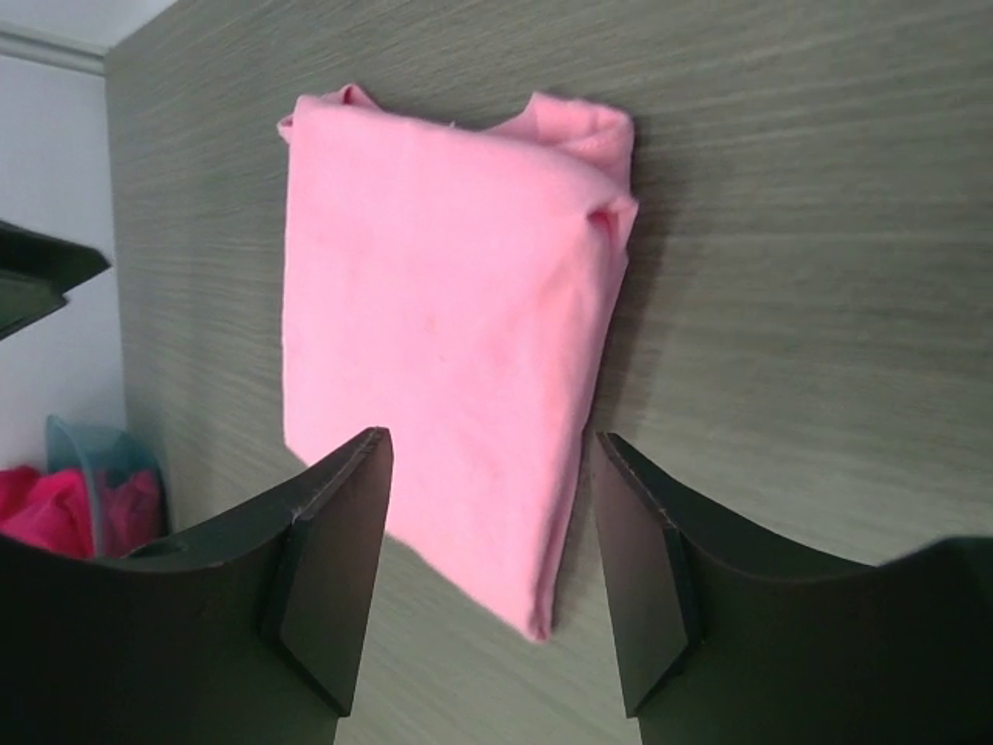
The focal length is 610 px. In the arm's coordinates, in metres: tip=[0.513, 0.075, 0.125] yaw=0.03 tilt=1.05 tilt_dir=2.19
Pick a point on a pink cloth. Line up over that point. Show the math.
Pink cloth: at (456, 259)
Where the gripper would land: (691, 407)
Gap right in the picture ≈ -0.086 m
Gap up in the picture ≈ 0.057 m
Picture right, in the arm's axes = (cos(yaw), sin(yaw)) = (cos(0.03), sin(0.03)) = (1.000, 0.030)
Picture up, in the arm's axes = (-sin(yaw), cos(yaw)) = (-0.030, 1.000)
Move = gap right * picture right + gap up * picture up = -0.086 * (1.000, 0.030) + 0.057 * (-0.030, 1.000) = (-0.088, 0.054) m
Goal = tip + move = (0.513, 0.075) + (-0.088, 0.054) = (0.425, 0.129) m
Distance to move = sqrt((-0.088)^2 + 0.054^2) = 0.103 m
Lined up before moving (within 0.02 m)? 0.103 >= 0.02, so no
